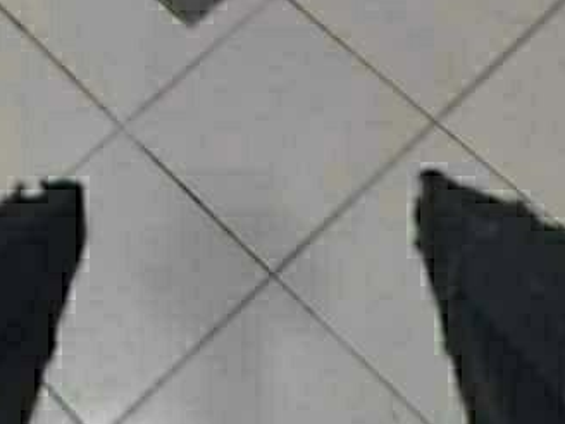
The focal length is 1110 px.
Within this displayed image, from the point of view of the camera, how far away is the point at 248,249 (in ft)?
4.527

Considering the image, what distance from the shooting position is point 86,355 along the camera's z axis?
4.416ft

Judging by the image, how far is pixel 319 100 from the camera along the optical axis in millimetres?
1439

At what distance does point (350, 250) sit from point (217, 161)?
20.5 centimetres

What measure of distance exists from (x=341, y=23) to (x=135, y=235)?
39.1 cm

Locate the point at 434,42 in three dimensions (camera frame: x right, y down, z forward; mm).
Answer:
(200, -223, 1455)

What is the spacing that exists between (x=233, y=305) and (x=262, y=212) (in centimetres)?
12.3

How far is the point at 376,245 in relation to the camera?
1.372m

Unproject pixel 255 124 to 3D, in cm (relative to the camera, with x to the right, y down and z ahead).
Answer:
(-3.4, -11.2, 143.3)

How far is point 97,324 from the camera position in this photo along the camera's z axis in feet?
4.455

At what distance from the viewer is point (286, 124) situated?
1.431 m

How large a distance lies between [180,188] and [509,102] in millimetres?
433

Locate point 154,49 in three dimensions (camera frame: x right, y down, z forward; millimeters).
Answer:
(-170, -217, 1475)

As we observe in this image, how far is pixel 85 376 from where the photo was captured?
133.8cm

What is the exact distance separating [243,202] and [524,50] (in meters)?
0.416

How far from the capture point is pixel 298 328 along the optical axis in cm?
134.3

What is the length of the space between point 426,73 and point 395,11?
99mm

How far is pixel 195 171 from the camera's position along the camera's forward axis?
1.416m
